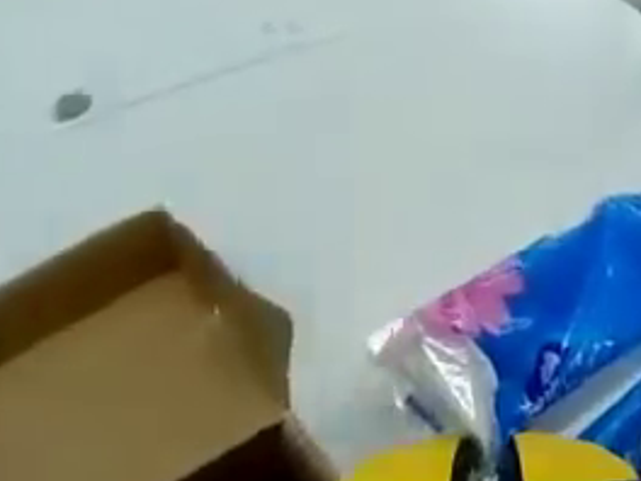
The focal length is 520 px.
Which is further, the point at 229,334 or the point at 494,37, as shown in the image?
the point at 494,37

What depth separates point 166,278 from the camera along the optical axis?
0.298m

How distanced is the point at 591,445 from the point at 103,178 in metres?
0.363

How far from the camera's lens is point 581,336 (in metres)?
0.116

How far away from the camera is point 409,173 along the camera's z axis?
1.216ft

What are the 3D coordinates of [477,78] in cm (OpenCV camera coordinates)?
(13.9, -15.0, 43.9)

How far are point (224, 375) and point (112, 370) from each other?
70mm

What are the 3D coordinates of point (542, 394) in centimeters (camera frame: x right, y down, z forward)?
(5.1, 3.8, 11.0)

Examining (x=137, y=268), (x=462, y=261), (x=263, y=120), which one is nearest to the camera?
(x=137, y=268)

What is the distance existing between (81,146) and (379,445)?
1.026 ft

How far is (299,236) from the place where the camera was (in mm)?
338

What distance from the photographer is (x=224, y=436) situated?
18.3cm

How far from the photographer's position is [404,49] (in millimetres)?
460

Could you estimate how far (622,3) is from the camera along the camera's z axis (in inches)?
22.51

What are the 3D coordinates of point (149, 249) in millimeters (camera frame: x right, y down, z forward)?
(-104, 6, 296)

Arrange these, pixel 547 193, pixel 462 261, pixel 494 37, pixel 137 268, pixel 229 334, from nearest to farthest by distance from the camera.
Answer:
pixel 229 334, pixel 137 268, pixel 462 261, pixel 547 193, pixel 494 37

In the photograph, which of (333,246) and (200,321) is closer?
(200,321)

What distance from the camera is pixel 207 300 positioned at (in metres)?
0.260

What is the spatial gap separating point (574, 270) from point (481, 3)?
0.502 meters

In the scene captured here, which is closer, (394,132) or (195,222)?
(195,222)

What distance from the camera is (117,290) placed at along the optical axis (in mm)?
293

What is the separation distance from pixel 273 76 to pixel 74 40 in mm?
236

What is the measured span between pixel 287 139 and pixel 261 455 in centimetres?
25.2
